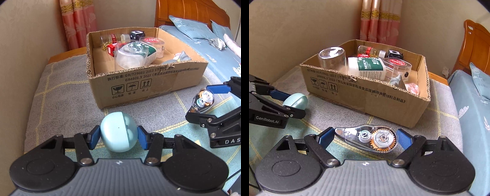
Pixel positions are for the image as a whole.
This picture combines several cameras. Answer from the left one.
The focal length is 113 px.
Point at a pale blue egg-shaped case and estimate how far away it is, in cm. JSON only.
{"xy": [119, 132], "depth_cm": 13.2}
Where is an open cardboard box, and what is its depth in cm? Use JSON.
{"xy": [143, 84], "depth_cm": 18.1}
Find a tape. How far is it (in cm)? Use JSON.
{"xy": [203, 101], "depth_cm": 15.9}
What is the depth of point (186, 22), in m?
0.849
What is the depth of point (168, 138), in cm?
10.0
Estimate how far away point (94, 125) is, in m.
0.186
